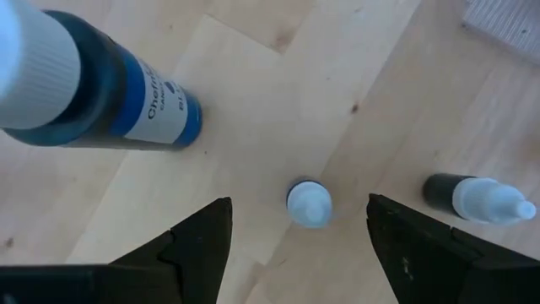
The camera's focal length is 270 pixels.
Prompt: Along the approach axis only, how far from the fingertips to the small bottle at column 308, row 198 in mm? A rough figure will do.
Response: 8 mm

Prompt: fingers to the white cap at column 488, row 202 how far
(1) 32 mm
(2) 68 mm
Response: 2

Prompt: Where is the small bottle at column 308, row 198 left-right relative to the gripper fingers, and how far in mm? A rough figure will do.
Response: 5 mm right

